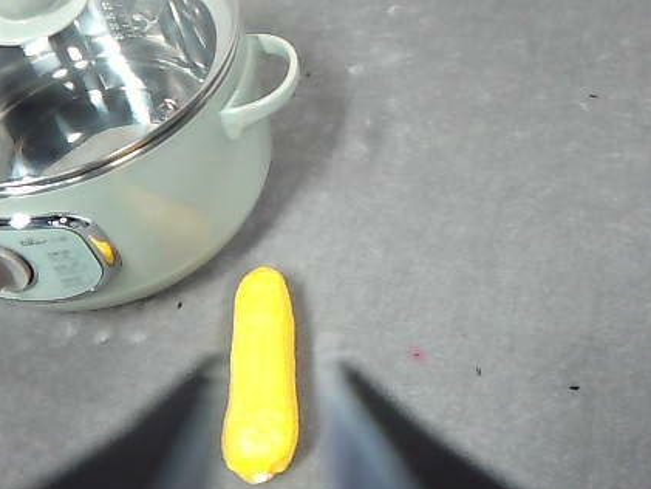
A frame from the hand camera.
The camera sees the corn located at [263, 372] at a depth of 390 millimeters.
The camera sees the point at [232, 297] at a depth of 464 millimeters.
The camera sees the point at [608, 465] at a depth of 384 millimeters.
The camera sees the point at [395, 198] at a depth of 502 millimeters.
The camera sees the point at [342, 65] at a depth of 590 millimeters.
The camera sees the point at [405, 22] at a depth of 616 millimeters.
